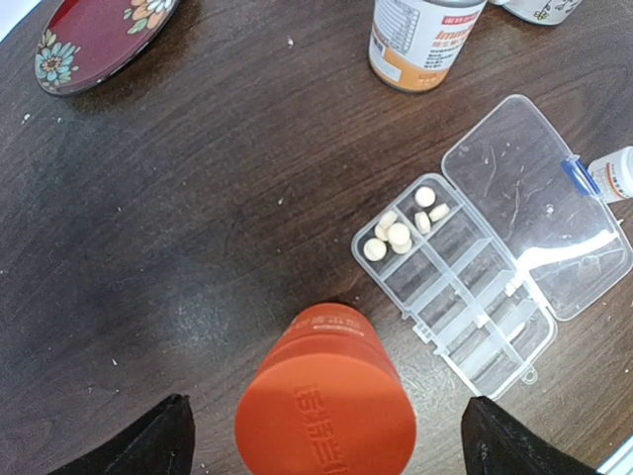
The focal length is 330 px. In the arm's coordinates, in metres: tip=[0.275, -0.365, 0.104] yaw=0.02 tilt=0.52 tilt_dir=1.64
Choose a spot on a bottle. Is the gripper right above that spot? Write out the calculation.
Bottle: pixel (323, 408)
Going straight down, the gripper lands at: (329, 420)
Error right in the picture ≈ -0.001 m
Error up in the picture ≈ 0.009 m
Picture right, in the arm's axes = (cos(yaw), sin(yaw)) = (cos(0.02), sin(0.02)) = (1.000, 0.020)
Picture up, in the arm's axes = (-sin(yaw), cos(yaw)) = (-0.020, 1.000)
Move = error right × picture right + error up × picture up = -0.001 × (1.000, 0.020) + 0.009 × (-0.020, 1.000) = (-0.001, 0.009) m
New position = tip + move = (0.275, -0.365) + (-0.001, 0.009) = (0.274, -0.356) m
Distance to move = √((-0.001)² + 0.009²) = 0.009 m
Lined up (within 0.02 m)? 0.009 < 0.02, so yes
